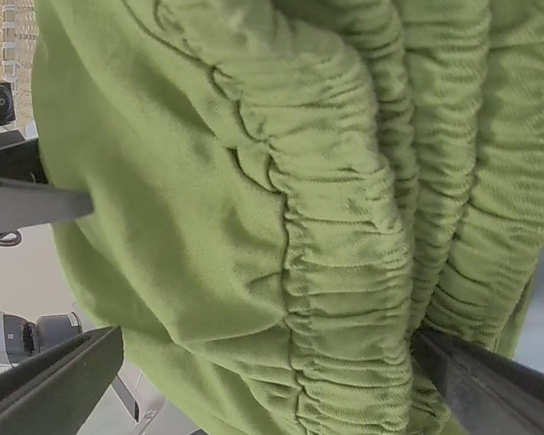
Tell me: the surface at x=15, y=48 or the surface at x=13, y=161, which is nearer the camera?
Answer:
the surface at x=13, y=161
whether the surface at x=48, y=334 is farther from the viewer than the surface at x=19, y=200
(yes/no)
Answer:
yes
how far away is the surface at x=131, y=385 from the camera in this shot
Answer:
around 0.358 m
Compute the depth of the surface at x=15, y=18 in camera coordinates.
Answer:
around 0.298 m
